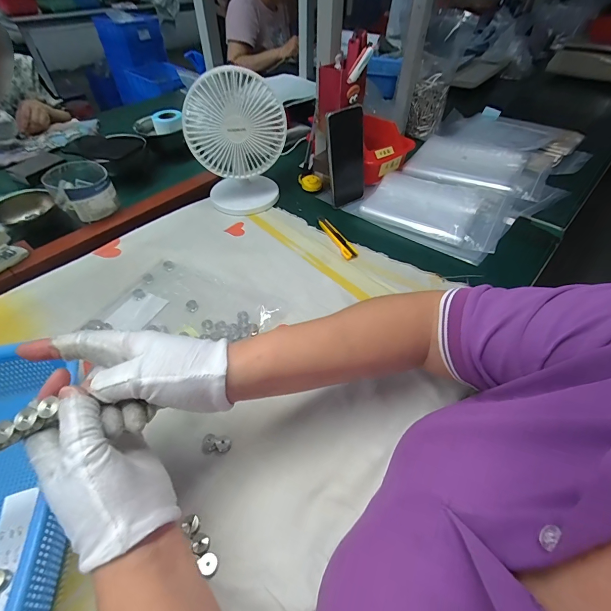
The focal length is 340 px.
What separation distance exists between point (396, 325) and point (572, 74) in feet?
4.712

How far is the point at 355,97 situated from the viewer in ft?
1.867

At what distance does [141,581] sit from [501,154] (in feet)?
2.763

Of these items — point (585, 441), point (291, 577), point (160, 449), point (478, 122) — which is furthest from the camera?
point (478, 122)

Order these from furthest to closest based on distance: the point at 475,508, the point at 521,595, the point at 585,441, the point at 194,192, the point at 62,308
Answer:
the point at 194,192
the point at 62,308
the point at 475,508
the point at 585,441
the point at 521,595

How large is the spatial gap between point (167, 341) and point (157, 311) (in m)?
0.265

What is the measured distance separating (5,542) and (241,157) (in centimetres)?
57.4

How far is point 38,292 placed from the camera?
498 millimetres

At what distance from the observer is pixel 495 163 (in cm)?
68.1

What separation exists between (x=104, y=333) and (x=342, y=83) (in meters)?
0.530

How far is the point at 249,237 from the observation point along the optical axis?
58.2 centimetres

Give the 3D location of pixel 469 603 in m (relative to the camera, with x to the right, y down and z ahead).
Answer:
(0.079, 0.144, 0.162)

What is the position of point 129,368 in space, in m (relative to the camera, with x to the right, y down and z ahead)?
(-0.119, 0.043, 0.227)

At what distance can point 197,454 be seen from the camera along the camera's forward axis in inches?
13.42

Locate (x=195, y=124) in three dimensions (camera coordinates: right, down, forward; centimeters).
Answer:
(-17.7, -29.2, 54.2)

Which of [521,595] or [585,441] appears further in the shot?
[585,441]

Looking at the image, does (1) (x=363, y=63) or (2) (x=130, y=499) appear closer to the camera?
(2) (x=130, y=499)

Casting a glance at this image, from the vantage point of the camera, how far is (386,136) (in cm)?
75.0

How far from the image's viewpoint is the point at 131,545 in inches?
7.69

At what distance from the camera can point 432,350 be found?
0.336 m

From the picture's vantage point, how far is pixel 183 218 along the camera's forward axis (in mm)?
639

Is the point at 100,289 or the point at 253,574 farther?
the point at 100,289

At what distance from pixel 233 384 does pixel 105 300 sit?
357 millimetres
